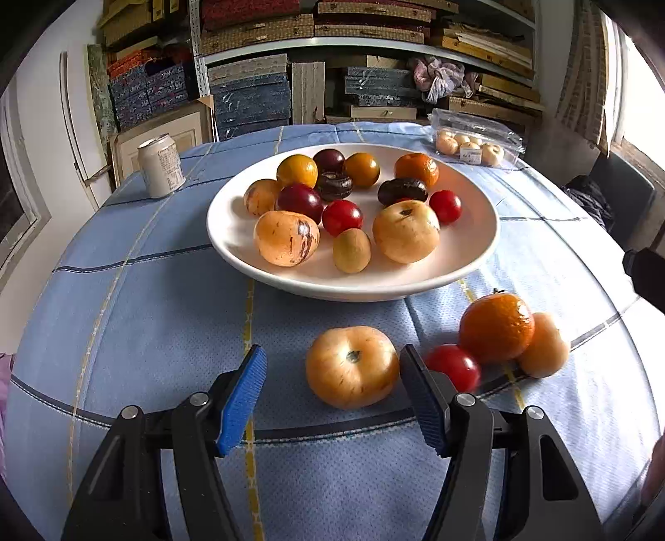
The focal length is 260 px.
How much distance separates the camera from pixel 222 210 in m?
0.206

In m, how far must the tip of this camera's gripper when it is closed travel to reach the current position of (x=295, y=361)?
0.027

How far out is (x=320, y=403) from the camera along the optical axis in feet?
0.411

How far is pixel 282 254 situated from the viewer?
0.511 ft

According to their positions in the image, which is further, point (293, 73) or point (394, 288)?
point (293, 73)

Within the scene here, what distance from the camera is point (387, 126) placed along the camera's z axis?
470 millimetres

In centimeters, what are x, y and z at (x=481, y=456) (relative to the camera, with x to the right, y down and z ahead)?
(3.9, 4.5, 4.7)

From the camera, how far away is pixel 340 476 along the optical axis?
99mm

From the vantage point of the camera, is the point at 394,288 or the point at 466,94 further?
the point at 466,94

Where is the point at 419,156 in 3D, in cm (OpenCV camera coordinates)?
(8.8, -13.1, 23.1)

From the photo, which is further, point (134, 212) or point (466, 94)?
point (466, 94)

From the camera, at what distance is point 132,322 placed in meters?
0.159

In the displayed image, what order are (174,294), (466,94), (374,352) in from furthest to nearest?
(466,94) → (174,294) → (374,352)

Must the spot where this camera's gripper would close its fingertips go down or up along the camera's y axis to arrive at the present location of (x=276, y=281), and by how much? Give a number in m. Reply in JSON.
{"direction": "up", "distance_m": 0.035}

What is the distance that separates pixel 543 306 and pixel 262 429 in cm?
22.5

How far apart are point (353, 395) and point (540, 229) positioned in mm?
301

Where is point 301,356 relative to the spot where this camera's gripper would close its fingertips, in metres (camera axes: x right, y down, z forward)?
(-0.018, 0.008, 0.014)

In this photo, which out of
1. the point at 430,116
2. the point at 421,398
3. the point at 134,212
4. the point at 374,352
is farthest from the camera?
the point at 430,116

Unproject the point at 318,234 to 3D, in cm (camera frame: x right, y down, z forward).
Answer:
(-1.0, -3.2, 16.8)

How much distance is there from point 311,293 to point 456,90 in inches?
54.68

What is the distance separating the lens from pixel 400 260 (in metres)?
0.166

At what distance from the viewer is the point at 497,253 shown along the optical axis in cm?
20.4

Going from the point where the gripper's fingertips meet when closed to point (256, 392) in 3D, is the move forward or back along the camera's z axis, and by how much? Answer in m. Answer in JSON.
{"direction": "back", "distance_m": 0.031}

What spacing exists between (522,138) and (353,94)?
1095 mm

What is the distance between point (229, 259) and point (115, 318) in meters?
0.134

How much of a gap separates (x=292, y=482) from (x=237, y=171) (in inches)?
14.90

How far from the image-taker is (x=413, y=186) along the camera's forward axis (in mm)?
201
